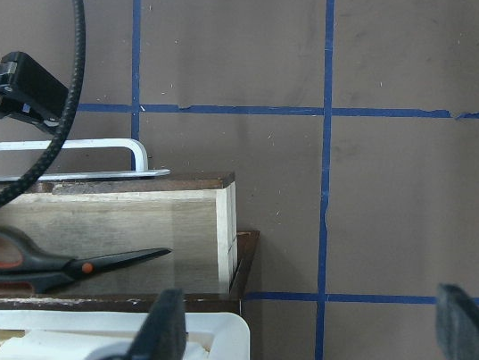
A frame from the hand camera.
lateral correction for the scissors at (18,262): left
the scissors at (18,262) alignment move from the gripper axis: left: 0.266 m; down: 0.079 m
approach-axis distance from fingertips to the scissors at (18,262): 0.232 m
